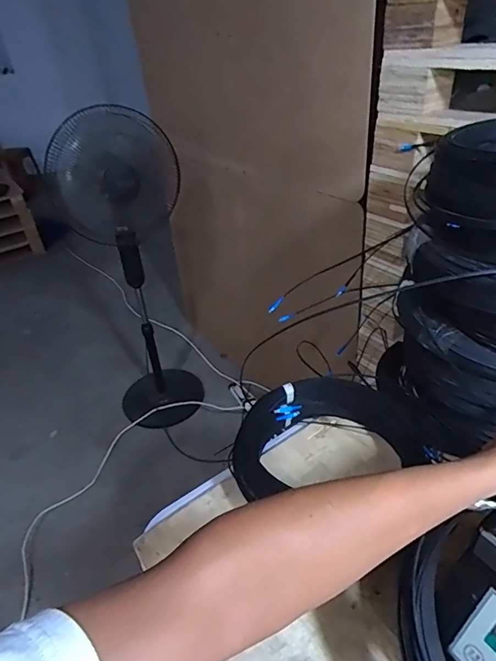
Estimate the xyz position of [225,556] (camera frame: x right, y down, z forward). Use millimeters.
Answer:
(-14, 137, 266)

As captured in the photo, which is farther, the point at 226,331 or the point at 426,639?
the point at 226,331

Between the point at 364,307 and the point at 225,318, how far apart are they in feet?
2.934

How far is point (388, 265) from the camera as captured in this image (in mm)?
1199

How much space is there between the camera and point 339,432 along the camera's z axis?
32.13 inches

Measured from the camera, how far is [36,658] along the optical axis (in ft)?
0.684

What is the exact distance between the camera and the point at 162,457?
1864 mm

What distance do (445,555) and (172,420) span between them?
63.25 inches

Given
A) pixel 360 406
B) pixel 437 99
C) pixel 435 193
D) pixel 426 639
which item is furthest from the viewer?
pixel 437 99

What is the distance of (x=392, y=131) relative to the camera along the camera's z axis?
1.016m

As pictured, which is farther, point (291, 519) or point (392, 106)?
point (392, 106)

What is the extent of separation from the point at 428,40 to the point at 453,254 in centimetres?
52.6

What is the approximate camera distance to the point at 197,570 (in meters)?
0.257

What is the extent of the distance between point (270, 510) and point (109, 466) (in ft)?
5.596

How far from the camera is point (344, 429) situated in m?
0.820

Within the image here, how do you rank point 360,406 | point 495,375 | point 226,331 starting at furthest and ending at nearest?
point 226,331 > point 360,406 > point 495,375

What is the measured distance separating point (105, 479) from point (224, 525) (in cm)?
169.5

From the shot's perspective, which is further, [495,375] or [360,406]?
[360,406]

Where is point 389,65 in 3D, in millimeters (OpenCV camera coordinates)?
(320, -597, 990)

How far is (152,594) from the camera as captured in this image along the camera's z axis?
0.246 meters

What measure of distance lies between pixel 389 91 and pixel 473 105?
0.222 meters

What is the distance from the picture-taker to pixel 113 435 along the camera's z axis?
77.81 inches

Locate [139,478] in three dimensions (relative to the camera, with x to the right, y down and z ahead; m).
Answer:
(-0.448, 0.615, 1.821)
